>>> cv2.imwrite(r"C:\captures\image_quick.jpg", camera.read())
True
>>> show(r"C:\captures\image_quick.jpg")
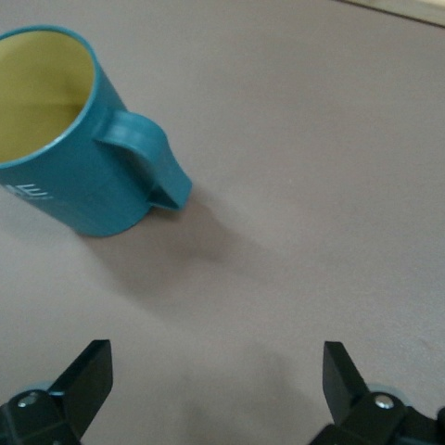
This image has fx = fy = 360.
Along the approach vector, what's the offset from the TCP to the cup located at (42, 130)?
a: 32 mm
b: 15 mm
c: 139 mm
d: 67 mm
d
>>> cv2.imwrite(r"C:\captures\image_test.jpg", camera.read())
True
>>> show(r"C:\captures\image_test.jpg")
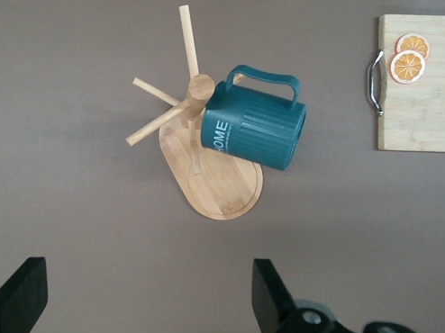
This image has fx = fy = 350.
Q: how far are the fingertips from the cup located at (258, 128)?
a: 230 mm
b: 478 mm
a
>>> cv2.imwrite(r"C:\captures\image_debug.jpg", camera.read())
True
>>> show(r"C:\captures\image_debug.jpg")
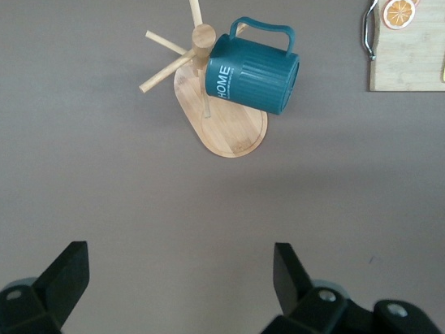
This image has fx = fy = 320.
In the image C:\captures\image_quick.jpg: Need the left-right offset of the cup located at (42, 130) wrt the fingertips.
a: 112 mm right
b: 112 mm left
b
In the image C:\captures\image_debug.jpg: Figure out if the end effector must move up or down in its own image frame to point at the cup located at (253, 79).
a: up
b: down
a
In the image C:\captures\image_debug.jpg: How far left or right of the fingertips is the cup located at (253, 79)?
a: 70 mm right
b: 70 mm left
a
